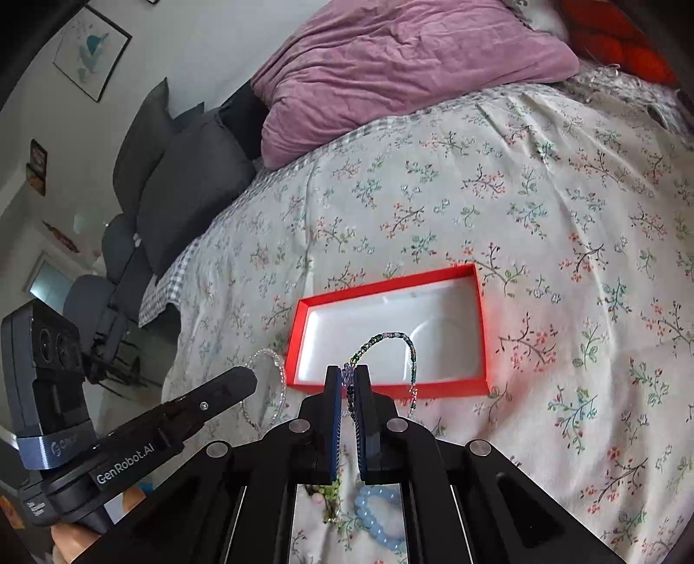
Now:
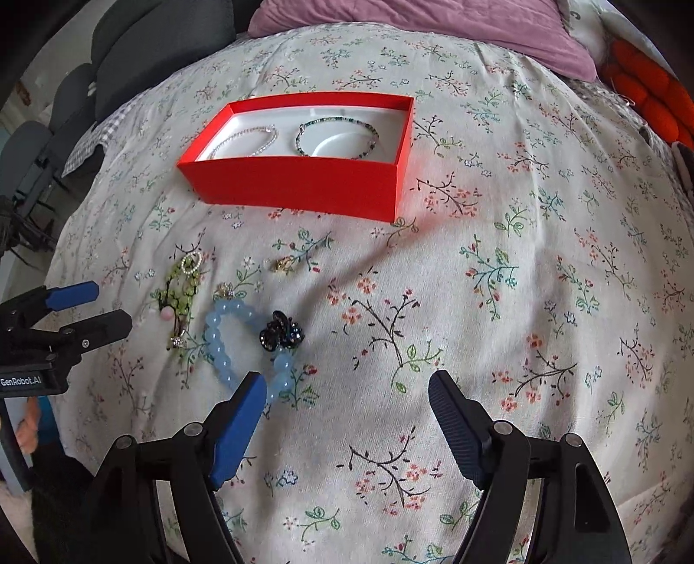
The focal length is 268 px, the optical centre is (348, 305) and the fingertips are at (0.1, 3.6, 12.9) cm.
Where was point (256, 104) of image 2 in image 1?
[327, 298]
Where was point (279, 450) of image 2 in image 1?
out of view
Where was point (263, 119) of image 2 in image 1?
[339, 310]
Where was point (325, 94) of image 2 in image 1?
[392, 280]
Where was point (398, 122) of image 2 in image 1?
[468, 293]
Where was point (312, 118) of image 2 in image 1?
[388, 307]
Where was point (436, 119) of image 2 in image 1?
[493, 248]
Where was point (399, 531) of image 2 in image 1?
out of view
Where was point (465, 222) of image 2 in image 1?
[549, 374]
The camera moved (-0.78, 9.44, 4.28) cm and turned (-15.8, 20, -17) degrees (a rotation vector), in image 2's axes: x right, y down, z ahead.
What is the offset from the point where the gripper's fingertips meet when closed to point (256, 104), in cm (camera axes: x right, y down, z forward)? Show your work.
Match in image 1: (327, 298)
Lens distortion: too large to triangulate
Depth by eye ≈ 18.9 cm
Right of the camera ≈ -8.6 cm
Down from the camera ≈ -18.9 cm
Offset = (right, down, depth) − fingertips = (-8.6, -18.9, 18.9) − (0.1, 3.6, 12.9) = (-8.7, -22.5, 6.0) cm
Between the fingers? no
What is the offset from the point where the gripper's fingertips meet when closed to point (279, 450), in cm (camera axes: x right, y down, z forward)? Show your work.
Match in image 1: out of view, so can't triangulate
Depth by eye ≈ 13.7 cm
Right of the camera ≈ -4.0 cm
Down from the camera ≈ 8.5 cm
Offset = (right, down, depth) − fingertips = (-4.0, 8.5, 13.7) − (0.1, 3.6, 12.9) = (-4.1, 4.9, 0.8) cm
Between the fingers? no
